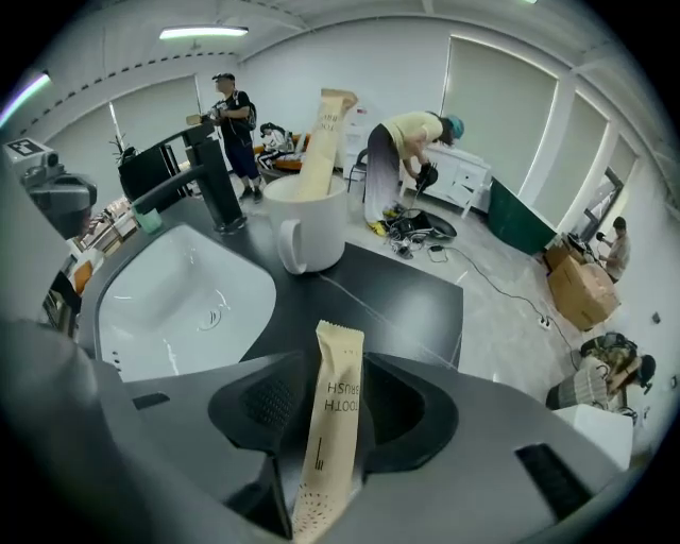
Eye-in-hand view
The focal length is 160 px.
camera range to the surface at 375,197 ... 53.1 inches.
est. distance the surface at 356,300 to the white cup at 309,230 ... 3.5 inches.
